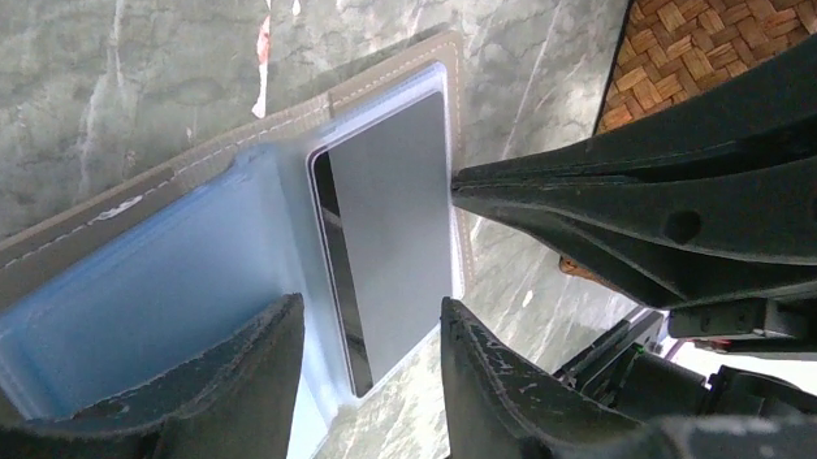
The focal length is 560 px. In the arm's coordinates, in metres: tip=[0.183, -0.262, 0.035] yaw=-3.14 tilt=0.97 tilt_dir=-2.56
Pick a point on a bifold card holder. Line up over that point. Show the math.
Bifold card holder: at (301, 211)
Going straight down, the gripper lands at: (336, 292)
Gap right in the image ≈ -0.010 m
Gap up in the image ≈ 0.027 m
Image right, in the arm's axes = (cos(yaw), sin(yaw)) = (cos(-3.14), sin(-3.14)) = (-1.000, -0.002)
Image up, in the arm's axes = (-sin(yaw), cos(yaw)) = (0.002, -1.000)
Move = gap right × image right + gap up × image up = -0.010 × (-1.000, -0.002) + 0.027 × (0.002, -1.000) = (0.010, -0.027) m
Goal = tip + move = (0.183, -0.262) + (0.010, -0.027) = (0.193, -0.289) m
Distance to move = √(0.010² + (-0.027)²) = 0.029 m
Lined up already (within 0.02 m)? 0.029 ≥ 0.02, so no
